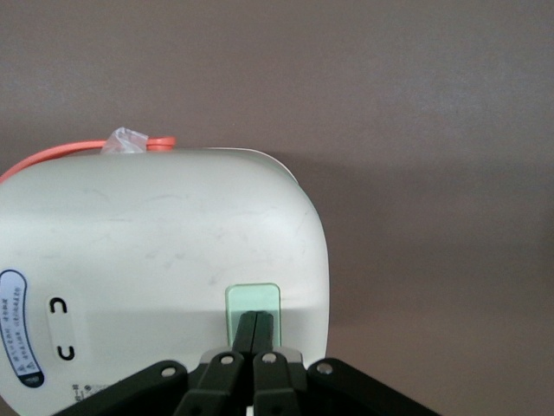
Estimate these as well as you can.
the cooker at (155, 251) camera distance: 152 millimeters.
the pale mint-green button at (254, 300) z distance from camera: 158 millimeters.
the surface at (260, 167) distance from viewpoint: 162 millimeters.
